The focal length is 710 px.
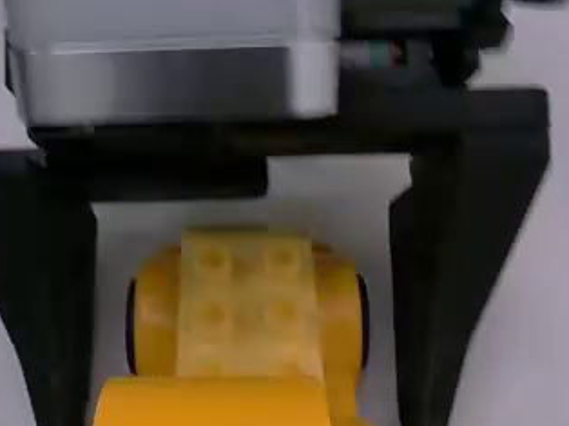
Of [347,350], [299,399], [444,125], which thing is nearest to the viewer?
[299,399]

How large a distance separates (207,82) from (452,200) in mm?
70

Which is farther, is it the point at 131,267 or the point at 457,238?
the point at 131,267

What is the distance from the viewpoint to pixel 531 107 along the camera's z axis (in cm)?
15.2

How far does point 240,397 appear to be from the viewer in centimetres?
9.4

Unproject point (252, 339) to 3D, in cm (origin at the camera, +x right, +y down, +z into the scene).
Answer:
(-0.7, 2.8, 15.7)

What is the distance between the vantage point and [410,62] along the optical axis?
0.156 m

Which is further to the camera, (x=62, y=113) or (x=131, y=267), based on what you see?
(x=131, y=267)

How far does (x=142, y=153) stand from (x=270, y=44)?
0.092 meters

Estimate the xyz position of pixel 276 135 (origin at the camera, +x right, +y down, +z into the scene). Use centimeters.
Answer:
(-0.2, -1.6, 15.5)

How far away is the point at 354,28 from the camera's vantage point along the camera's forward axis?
5.90 inches

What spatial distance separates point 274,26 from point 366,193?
14.7 cm

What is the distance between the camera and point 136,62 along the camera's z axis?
4.04 inches

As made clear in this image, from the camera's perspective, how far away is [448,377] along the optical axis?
0.161 m

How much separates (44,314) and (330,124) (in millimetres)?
74

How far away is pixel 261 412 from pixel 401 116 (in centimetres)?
7.9

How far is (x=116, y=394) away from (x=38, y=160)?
78 mm

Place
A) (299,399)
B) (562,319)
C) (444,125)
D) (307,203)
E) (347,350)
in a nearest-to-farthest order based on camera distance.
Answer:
(299,399), (444,125), (347,350), (562,319), (307,203)

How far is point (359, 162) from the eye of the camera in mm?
251

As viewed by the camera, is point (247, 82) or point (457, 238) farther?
point (457, 238)

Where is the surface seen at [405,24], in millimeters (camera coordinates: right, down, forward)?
(24, -38, 151)

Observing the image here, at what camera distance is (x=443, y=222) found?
0.157 m

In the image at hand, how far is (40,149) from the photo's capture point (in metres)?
0.161
